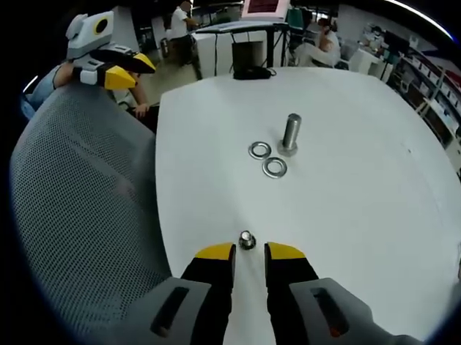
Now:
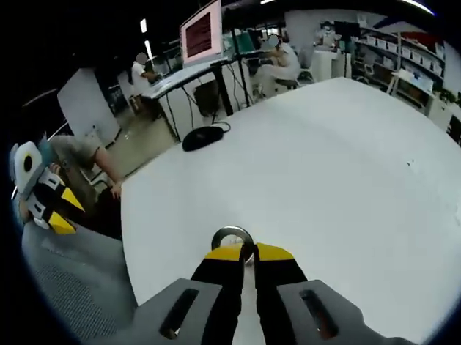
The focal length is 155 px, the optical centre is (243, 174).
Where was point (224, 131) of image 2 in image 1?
[272, 74]
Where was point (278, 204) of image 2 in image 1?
[311, 127]
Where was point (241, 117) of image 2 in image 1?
[287, 72]
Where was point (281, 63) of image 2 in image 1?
[323, 47]
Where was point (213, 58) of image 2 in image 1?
[275, 20]
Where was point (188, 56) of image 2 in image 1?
[248, 12]
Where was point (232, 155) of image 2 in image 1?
[277, 91]
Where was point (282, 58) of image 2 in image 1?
[325, 44]
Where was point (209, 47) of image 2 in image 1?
[273, 11]
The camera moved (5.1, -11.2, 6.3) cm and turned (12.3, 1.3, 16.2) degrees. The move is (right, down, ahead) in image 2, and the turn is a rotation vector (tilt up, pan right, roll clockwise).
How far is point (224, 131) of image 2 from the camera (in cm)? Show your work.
In image 1: (272, 74)
Lens distortion: too large to triangulate
Depth by eye ≈ 40.8 cm
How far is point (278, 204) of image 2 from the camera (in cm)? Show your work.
In image 1: (311, 127)
Lens distortion: too large to triangulate
Depth by eye ≈ 23.4 cm
